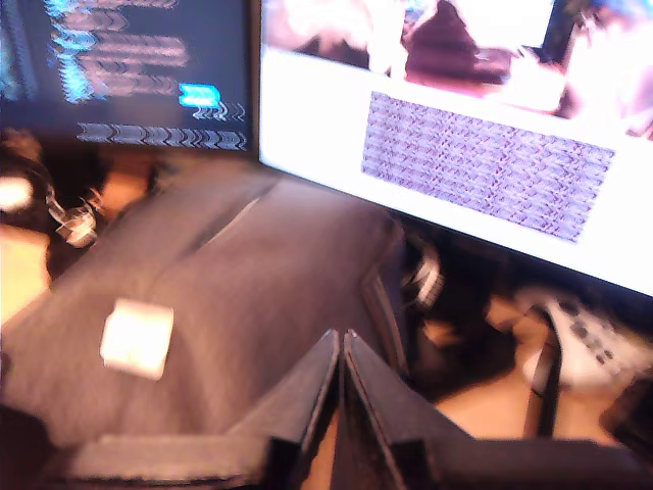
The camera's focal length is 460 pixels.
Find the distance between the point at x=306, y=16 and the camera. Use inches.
Approximately 21.3 in.
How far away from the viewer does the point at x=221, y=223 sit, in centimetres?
Approximately 42.7 cm.
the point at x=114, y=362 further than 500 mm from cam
Nope.
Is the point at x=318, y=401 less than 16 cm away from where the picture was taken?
Yep.
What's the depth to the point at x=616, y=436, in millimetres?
Approximately 474 mm.
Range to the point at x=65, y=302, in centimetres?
Approximately 31.8 cm.
